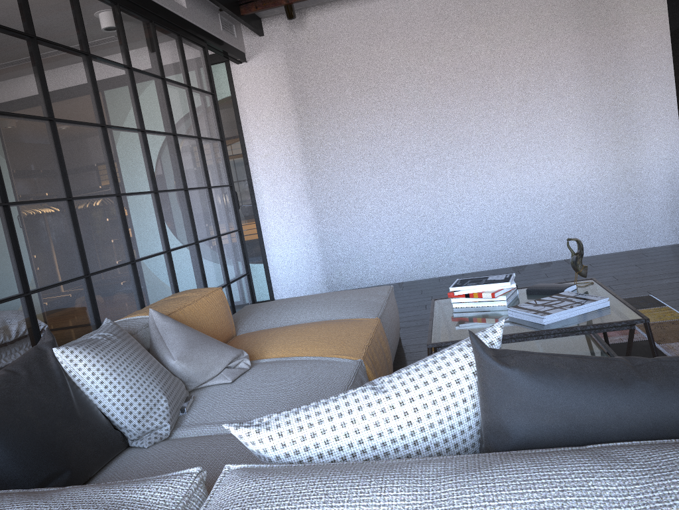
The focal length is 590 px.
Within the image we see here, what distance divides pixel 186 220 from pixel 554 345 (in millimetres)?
2526

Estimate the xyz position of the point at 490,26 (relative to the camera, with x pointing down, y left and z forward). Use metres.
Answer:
(-2.10, -1.36, 5.31)

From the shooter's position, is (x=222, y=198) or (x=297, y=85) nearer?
(x=222, y=198)

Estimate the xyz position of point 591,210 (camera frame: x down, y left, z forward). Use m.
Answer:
(-0.45, -2.31, 5.39)

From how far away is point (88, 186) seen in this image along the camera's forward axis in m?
2.96

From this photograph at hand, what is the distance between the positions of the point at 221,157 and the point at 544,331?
337 cm

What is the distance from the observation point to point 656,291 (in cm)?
386

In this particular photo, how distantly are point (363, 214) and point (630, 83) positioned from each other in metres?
2.65

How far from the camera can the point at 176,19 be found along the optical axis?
4.26 m

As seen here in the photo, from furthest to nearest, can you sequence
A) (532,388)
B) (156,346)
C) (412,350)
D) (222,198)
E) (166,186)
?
(222,198)
(166,186)
(412,350)
(156,346)
(532,388)

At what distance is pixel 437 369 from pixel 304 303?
8.12 ft

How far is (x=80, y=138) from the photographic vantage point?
9.70ft

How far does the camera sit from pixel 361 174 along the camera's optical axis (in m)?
5.72

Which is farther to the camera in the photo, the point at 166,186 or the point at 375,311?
the point at 166,186

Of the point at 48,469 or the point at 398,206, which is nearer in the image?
the point at 48,469

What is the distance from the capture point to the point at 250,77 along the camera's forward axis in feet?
18.9

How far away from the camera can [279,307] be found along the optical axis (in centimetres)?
341

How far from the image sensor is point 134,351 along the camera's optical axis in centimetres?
184

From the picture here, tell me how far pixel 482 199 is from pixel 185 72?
2.88 meters

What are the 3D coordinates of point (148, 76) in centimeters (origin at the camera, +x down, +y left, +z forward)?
(-117, 122, 376)

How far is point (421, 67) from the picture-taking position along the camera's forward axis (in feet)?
17.9

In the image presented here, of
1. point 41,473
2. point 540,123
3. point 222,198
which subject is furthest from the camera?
point 540,123

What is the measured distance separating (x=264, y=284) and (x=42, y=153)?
355 centimetres
